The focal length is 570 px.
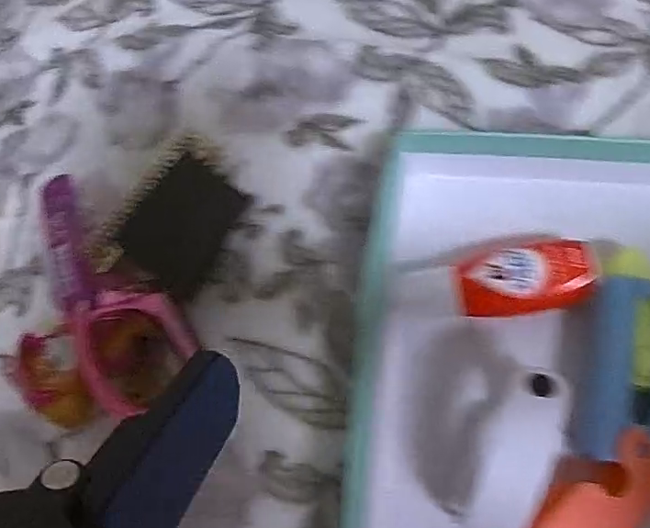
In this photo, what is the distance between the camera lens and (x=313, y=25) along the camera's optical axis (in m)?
0.290

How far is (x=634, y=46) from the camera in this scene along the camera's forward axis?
0.808 ft

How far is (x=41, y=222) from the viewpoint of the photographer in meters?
0.284

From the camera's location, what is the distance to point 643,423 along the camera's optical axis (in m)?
0.172

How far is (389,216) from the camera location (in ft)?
0.718

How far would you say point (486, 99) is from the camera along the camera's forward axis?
0.252 m

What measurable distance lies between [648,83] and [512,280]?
0.139 metres

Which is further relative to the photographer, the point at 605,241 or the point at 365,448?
the point at 605,241

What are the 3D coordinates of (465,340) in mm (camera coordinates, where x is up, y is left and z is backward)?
(-31, -54, -215)

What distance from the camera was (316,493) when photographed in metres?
0.210

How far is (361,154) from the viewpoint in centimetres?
25.7

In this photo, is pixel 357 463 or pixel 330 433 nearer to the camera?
pixel 357 463

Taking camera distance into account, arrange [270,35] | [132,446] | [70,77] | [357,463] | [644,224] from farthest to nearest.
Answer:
[70,77] > [270,35] > [644,224] > [357,463] > [132,446]

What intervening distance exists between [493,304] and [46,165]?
0.256 meters

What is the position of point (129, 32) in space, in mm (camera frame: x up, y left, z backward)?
(137, 129, -319)

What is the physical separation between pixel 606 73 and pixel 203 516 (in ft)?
0.918

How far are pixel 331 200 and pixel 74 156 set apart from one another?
0.513ft

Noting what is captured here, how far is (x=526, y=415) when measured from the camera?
0.160 metres

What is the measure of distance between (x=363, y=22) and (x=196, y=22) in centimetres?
10.2

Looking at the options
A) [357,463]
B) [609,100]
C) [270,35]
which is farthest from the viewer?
[270,35]

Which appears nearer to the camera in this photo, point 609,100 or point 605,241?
point 605,241

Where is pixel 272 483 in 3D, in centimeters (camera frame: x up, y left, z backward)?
(-8.8, 2.5, -21.5)

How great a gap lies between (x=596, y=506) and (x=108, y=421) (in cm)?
20.2
